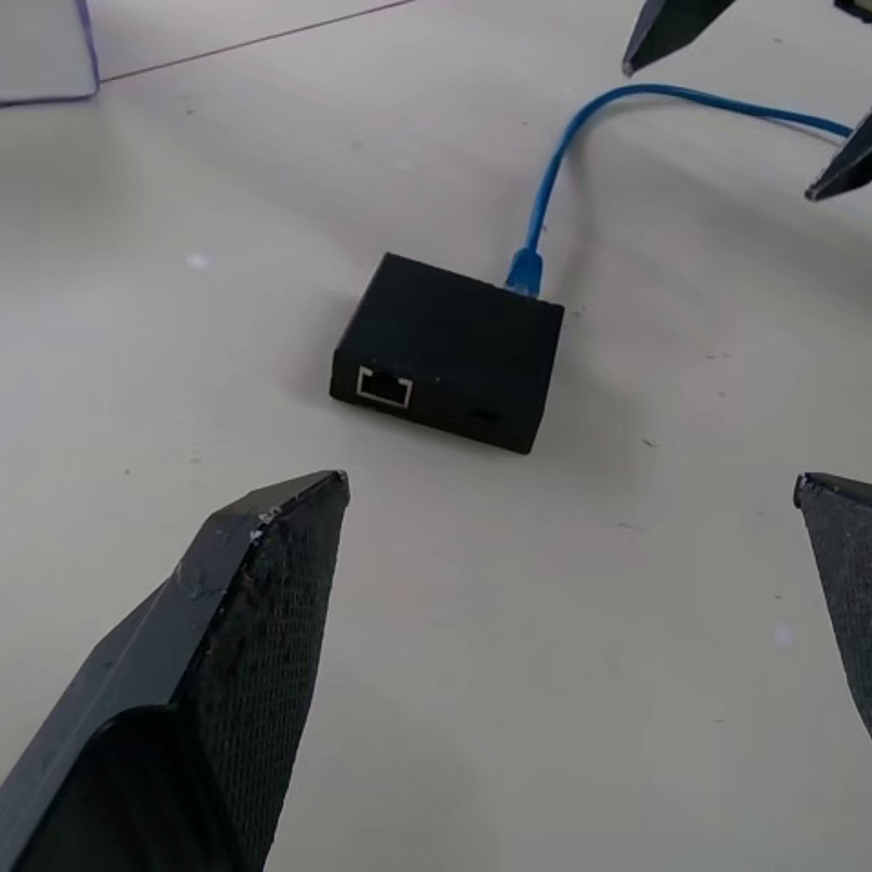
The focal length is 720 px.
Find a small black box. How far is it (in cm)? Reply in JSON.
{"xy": [444, 349], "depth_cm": 18.9}
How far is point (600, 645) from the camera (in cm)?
15.7
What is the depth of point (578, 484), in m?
0.192
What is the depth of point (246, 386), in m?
0.189
